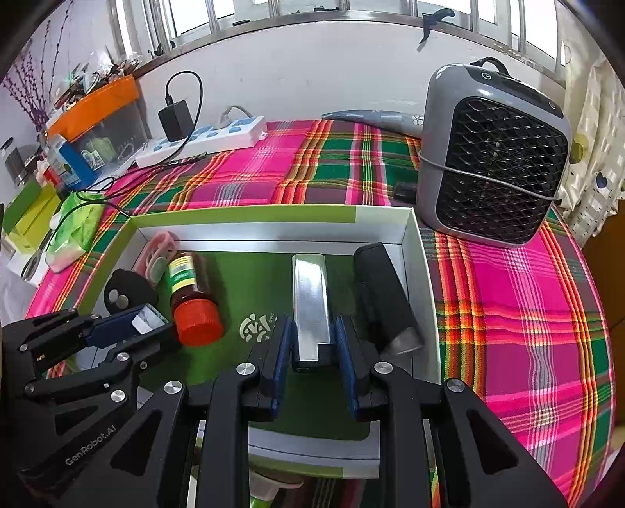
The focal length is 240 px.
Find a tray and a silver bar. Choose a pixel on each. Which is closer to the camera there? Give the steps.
Tray: at (242, 215), depth ≈ 16.4 cm
Silver bar: at (311, 289), depth ≈ 13.9 cm
Depths: 13.9 < 16.4
Answer: silver bar
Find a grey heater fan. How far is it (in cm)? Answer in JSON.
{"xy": [492, 156], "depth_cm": 10.5}
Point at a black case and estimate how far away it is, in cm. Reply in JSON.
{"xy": [383, 289], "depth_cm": 11.9}
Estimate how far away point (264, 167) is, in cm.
26.8
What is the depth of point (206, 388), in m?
0.07
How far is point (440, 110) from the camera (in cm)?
10.7
